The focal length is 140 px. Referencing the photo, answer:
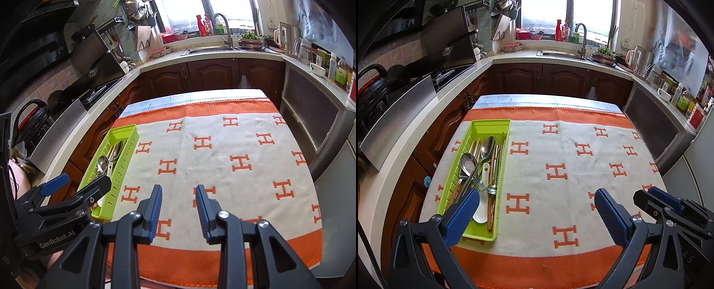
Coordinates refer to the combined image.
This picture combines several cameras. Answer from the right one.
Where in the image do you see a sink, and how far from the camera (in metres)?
(565, 54), 1.051 metres

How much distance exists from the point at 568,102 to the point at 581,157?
29.9cm

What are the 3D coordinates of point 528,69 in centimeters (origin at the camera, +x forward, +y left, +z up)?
(83.7, 4.9, 56.9)

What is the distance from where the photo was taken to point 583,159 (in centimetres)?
34.0

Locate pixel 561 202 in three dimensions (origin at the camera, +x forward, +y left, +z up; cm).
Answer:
(26.4, -5.4, -10.6)

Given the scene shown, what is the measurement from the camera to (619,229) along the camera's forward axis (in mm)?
64

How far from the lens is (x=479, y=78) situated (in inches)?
26.22

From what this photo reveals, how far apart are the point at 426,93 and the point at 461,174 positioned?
1.090 feet

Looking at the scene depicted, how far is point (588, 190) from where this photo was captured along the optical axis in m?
0.282

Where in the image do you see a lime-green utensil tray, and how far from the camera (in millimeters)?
(491, 121), 366 millimeters

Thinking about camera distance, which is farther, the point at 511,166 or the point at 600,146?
the point at 600,146

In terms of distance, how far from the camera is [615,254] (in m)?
0.178

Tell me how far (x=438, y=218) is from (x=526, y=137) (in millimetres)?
337

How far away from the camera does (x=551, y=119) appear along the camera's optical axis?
1.462 ft

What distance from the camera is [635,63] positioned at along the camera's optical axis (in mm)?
782

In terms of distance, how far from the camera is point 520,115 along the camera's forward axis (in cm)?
45.6

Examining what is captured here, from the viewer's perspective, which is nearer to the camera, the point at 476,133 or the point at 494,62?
the point at 476,133

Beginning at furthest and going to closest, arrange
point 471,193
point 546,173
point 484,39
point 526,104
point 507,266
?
point 484,39, point 526,104, point 546,173, point 507,266, point 471,193

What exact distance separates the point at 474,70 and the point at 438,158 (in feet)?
1.606

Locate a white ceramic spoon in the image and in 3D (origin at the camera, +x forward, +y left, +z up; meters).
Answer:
[483, 199], at (0.247, 0.104, -0.097)
